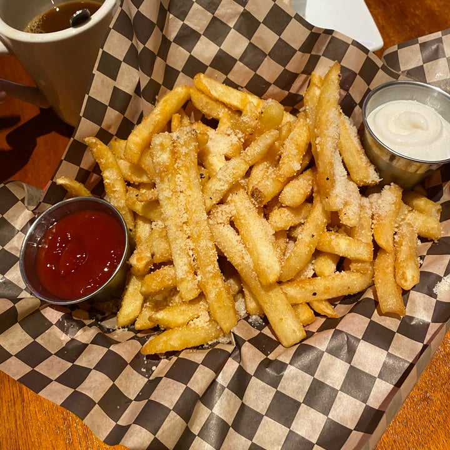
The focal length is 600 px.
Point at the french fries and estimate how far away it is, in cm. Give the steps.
Pixel: (255, 215)
Edge pixels: (58, 181), (439, 228)
Span in the image = √((439 - 58)² + (228 - 181)²) = 384 px
Actual span ≈ 20.6 cm
Distance = focal length × actual span / span in the image = 600 × 20.6 / 384 = 32.2 cm
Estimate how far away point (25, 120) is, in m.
0.425
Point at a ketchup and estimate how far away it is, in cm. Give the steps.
Pixel: (79, 253)
Edge pixels: (45, 288), (114, 218)
Span in the image = √((114 - 45)² + (288 - 218)²) = 98 px
Actual span ≈ 5.5 cm
Distance = focal length × actual span / span in the image = 600 × 5.5 / 98 = 33.7 cm
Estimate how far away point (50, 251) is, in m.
0.336
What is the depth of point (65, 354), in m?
0.319
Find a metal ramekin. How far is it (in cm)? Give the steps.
Pixel: (39, 234)
Edge pixels: (20, 253), (129, 248)
Span in the image = √((129 - 20)² + (253 - 248)²) = 109 px
Actual span ≈ 6.2 cm
Distance = focal length × actual span / span in the image = 600 × 6.2 / 109 = 34.1 cm
